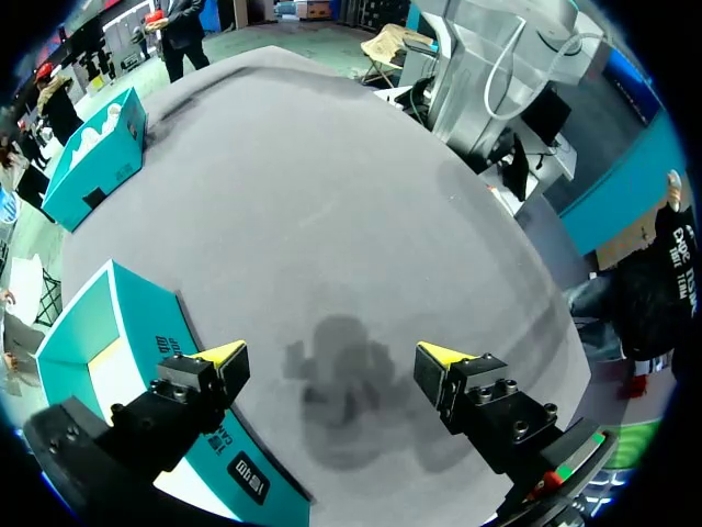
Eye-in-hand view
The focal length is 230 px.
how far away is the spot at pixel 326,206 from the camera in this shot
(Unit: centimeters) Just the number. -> 35.3
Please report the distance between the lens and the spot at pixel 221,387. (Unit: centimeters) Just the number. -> 7.6
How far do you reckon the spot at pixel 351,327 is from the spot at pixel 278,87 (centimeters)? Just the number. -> 63.6
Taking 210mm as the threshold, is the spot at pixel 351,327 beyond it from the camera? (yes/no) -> Yes.
